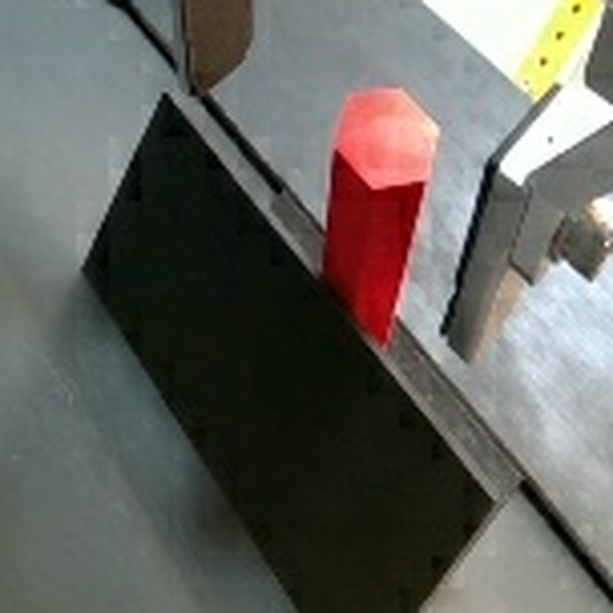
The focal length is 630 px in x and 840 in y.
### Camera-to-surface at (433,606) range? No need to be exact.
20 cm, roughly.

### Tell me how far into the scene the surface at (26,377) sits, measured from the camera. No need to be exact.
It's 14 cm away.

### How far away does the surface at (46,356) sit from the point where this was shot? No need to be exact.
Roughly 15 cm.

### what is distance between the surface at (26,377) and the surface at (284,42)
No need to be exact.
The distance is about 39 cm.

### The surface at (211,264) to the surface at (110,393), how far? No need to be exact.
Approximately 4 cm.

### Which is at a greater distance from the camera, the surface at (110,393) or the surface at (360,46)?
The surface at (360,46).

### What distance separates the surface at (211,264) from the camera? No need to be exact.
Looks like 17 cm.

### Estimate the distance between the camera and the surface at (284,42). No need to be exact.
The surface at (284,42) sits about 49 cm away.

